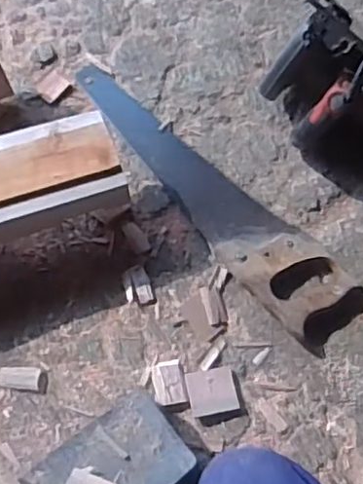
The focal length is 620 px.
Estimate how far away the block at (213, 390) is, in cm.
78.3
